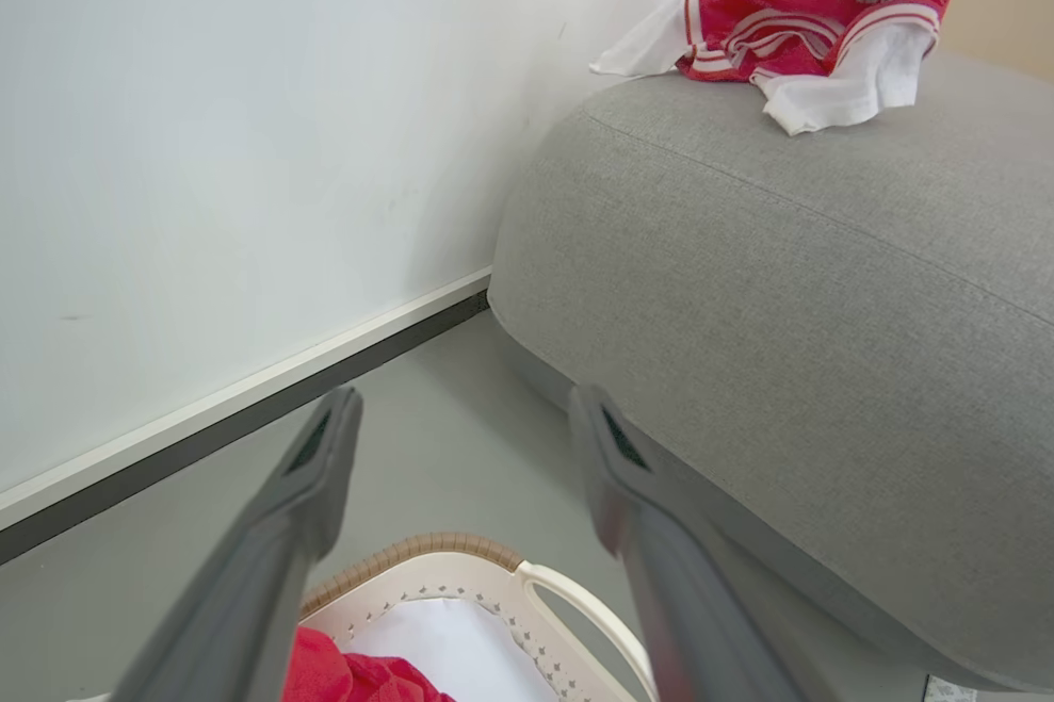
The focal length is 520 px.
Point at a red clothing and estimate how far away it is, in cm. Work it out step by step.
Position in the image: (780, 9)
Edge pixels: (683, 17), (940, 17)
Apparent size = 940 - 683 = 257 px
Real size ≈ 17.8 cm
Distance = focal length × real size / apparent size = 520 × 17.8 / 257 = 36.0 cm
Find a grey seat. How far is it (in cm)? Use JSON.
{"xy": [838, 296], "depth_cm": 32.8}
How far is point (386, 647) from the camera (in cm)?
33.8
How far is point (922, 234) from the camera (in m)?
0.31
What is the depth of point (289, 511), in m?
0.08
